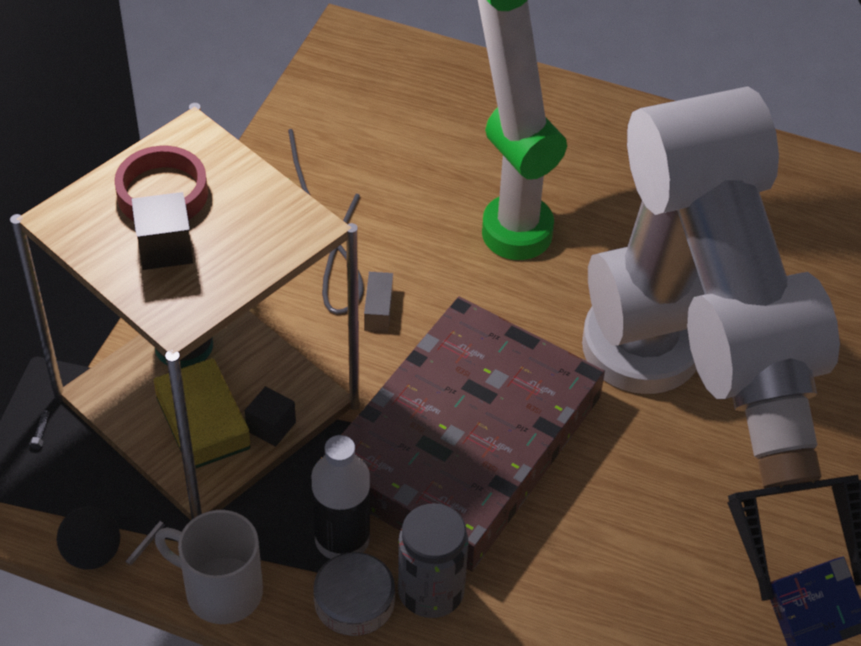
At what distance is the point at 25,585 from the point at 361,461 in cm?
109.6

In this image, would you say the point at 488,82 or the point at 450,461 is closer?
the point at 450,461

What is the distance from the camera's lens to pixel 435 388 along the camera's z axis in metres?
1.917

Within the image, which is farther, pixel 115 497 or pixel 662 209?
pixel 115 497

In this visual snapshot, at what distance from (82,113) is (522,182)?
86.3 centimetres

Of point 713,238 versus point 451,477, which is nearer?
point 713,238

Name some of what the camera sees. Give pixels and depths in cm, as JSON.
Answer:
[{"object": "sponge", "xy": [206, 413], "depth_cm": 189.0}]

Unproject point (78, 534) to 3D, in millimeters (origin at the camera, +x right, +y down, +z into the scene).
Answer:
(-367, 221, 1774)

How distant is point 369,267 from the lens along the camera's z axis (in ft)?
6.890

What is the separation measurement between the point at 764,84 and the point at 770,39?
0.460ft

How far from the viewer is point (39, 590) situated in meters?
2.654

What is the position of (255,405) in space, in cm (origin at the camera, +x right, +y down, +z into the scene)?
(-19.5, 9.2, 189.4)

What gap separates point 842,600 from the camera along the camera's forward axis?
166.9 cm

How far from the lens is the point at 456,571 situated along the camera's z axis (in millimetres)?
1732

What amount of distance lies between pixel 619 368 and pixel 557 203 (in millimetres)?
300

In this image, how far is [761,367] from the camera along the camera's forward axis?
5.528 ft

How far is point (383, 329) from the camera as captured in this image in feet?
6.665

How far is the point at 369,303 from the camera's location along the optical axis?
2.021 meters
